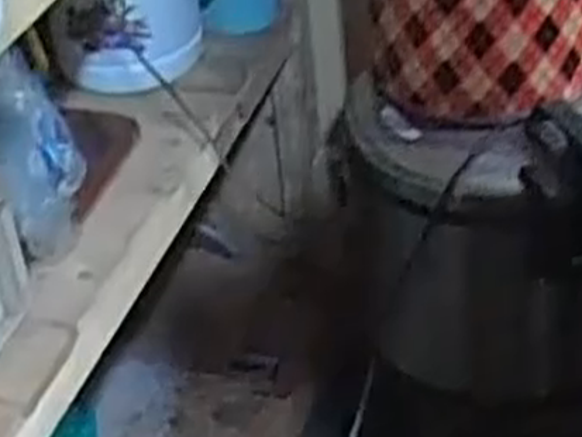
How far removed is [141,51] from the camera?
130.0cm

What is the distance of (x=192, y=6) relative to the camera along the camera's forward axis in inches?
53.18

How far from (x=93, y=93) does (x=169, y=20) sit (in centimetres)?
12.1

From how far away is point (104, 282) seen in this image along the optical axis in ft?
3.564

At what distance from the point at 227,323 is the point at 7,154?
625 millimetres

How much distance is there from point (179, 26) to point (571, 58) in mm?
453

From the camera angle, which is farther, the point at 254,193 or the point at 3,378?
the point at 254,193

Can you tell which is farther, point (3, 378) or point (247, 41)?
point (247, 41)

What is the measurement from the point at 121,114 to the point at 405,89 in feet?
1.055

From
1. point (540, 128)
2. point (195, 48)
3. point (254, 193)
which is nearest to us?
point (540, 128)

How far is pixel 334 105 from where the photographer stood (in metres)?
1.792

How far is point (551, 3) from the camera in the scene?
1.163 m

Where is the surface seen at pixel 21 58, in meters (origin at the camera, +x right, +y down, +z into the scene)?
(-0.272, -0.162, 1.159)

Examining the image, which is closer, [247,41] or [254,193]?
[247,41]

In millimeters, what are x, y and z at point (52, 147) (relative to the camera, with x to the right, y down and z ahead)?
(-237, -71, 1137)

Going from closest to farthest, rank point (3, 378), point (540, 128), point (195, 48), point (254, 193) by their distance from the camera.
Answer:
point (3, 378)
point (540, 128)
point (195, 48)
point (254, 193)

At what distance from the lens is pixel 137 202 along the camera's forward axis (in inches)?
46.55

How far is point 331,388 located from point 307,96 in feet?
1.453

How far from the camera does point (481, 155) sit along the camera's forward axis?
1.197 metres

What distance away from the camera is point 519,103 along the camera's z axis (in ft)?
3.976

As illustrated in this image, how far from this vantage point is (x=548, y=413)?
132.8 centimetres

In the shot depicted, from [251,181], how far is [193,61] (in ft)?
1.300

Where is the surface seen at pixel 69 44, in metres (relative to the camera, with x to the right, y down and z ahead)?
(-0.243, -0.191, 1.258)
